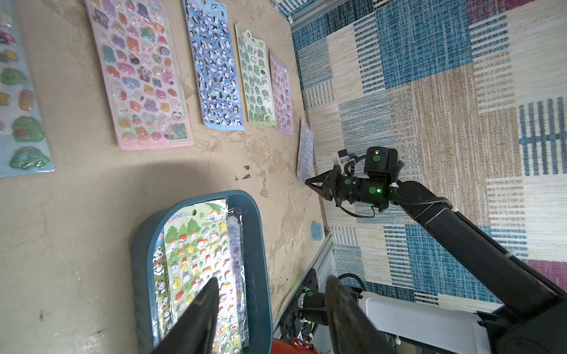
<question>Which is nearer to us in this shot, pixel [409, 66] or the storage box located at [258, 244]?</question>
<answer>The storage box located at [258, 244]</answer>
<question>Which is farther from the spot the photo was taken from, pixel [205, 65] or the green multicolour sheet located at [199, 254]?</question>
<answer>Pixel [205, 65]</answer>
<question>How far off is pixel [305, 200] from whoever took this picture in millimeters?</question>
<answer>588 mm</answer>
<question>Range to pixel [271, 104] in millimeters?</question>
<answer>478 mm</answer>
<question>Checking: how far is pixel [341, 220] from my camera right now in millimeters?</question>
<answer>734 mm</answer>
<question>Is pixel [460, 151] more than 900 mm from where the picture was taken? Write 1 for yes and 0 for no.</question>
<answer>0</answer>
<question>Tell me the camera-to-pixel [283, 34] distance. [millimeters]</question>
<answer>588 mm</answer>
